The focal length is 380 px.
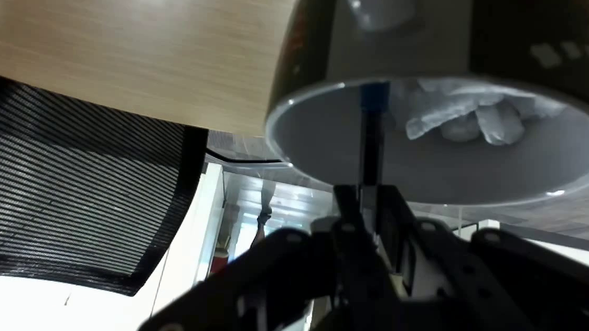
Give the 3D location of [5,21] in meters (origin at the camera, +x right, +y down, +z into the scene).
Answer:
(-0.207, -0.103, 0.277)

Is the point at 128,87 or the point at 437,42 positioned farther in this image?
the point at 128,87

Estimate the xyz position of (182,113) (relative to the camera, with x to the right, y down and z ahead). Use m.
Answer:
(-0.109, -0.051, 0.375)

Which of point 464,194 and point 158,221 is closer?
point 464,194

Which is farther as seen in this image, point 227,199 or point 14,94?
point 227,199

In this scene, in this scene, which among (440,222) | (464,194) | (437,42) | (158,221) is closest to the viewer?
(437,42)

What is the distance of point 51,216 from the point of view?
0.55 meters

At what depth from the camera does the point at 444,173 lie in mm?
202

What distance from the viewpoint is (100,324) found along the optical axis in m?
2.59

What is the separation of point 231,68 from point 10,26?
164mm

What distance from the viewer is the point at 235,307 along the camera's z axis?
3.58 inches

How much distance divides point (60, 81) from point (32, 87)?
0.403 feet

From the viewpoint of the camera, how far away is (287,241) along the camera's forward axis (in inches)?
4.59

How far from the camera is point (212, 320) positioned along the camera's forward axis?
86mm

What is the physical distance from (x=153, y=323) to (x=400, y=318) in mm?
54

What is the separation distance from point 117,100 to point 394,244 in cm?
32.7

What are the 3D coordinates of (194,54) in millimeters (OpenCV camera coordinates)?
(-70, -78, 272)

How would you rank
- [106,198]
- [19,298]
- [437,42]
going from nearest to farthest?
[437,42], [106,198], [19,298]

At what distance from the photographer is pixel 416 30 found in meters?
0.11

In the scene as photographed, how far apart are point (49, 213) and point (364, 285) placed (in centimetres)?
58.2

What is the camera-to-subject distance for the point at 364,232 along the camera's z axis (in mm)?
125

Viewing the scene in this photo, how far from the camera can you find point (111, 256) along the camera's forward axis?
0.67 m

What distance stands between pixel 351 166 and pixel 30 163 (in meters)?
0.46
